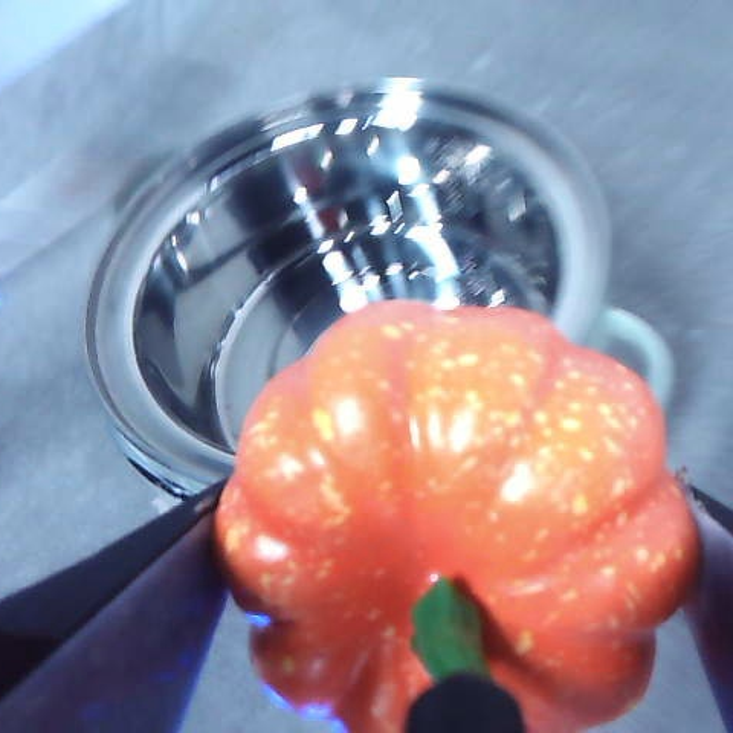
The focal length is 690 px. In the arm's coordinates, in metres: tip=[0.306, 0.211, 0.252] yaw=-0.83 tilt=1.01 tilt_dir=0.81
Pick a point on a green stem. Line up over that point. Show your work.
Green stem: at (446, 645)
Spot straight below the gripper: (453, 497)
Gap right in the picture ≈ 0.002 m
Gap up in the picture ≈ -0.037 m
Picture right, in the arm's axes = (cos(yaw), sin(yaw)) = (cos(-0.83), sin(-0.83)) = (0.675, -0.738)
Picture up, in the arm's axes = (-sin(yaw), cos(yaw)) = (0.738, 0.675)
Move = gap right × picture right + gap up × picture up = 0.002 × (0.675, -0.738) + (-0.037) × (0.738, 0.675) = (-0.026, -0.026) m
Goal = tip + move = (0.306, 0.211) + (-0.026, -0.026) = (0.280, 0.185) m
Distance to move = √((-0.026)² + (-0.026)²) = 0.037 m
Lined up before moving (within 0.02 m)? 0.037 ≥ 0.02, so no
